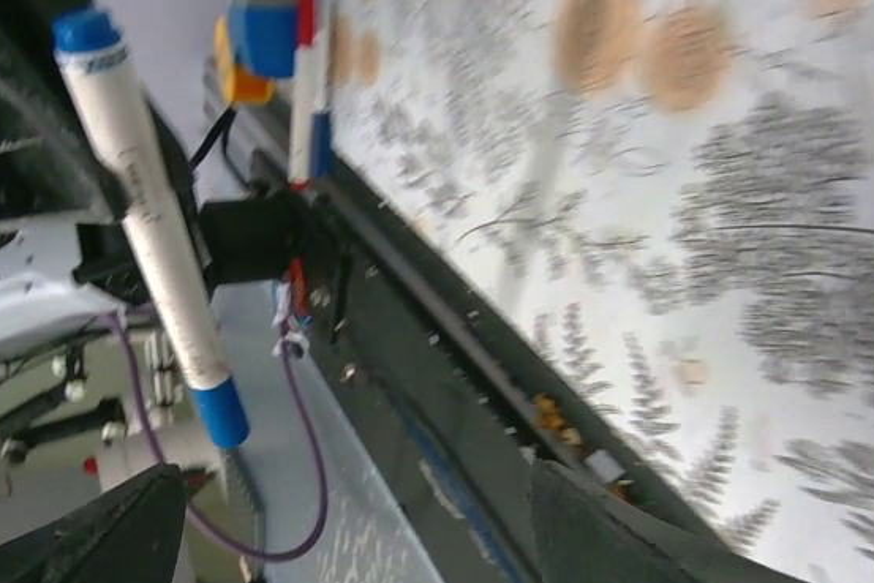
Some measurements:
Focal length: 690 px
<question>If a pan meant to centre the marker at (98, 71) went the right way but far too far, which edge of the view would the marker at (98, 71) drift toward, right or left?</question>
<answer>right</answer>
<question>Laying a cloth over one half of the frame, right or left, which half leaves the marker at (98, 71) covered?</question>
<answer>left</answer>
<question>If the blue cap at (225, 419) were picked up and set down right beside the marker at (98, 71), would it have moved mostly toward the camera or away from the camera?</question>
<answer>toward the camera</answer>
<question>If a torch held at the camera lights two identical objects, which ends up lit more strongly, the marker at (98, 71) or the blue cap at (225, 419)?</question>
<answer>the marker</answer>
